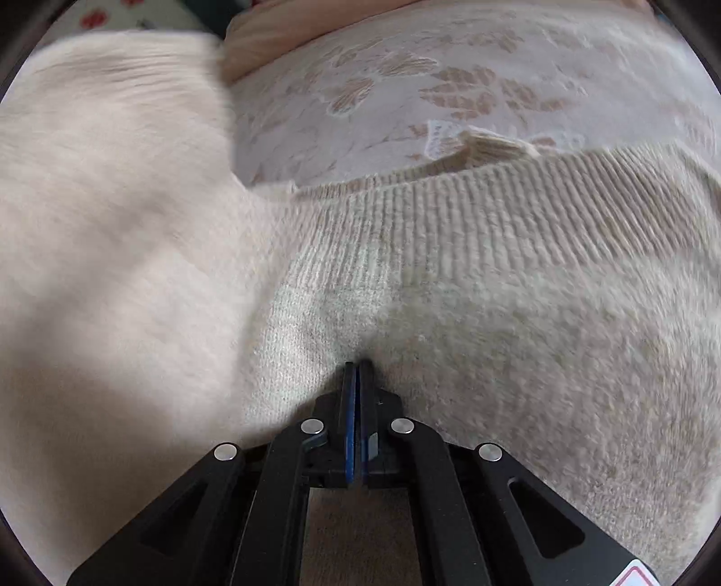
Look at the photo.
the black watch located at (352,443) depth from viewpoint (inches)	no black watch in this image
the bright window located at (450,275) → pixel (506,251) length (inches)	not in frame
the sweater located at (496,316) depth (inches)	3.8
